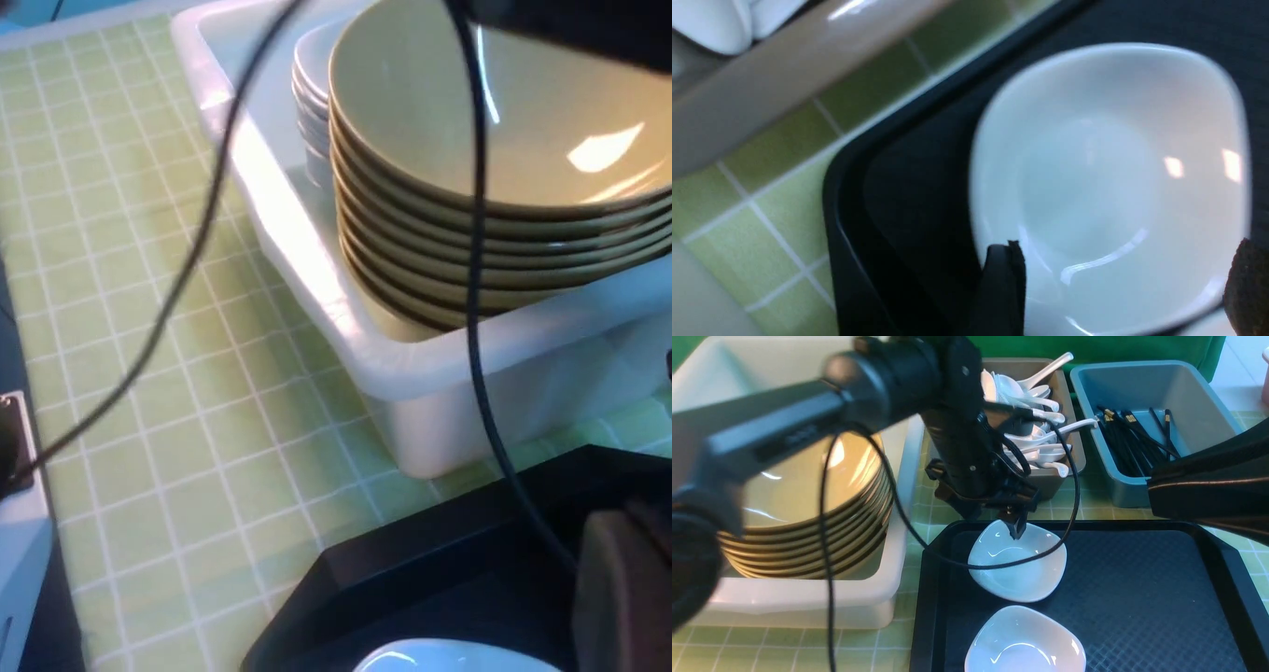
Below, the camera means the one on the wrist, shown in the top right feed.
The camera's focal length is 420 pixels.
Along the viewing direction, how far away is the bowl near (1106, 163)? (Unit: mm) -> Approximately 188 millimetres.
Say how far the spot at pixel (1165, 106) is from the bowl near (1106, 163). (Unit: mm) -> I'd say 34 millimetres.
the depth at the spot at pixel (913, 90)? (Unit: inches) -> Close to 6.7 inches.
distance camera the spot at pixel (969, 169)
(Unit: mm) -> Around 182 millimetres.
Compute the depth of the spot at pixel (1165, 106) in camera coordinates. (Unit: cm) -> 17.7 centimetres from the camera.
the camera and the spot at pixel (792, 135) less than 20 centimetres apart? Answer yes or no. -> yes
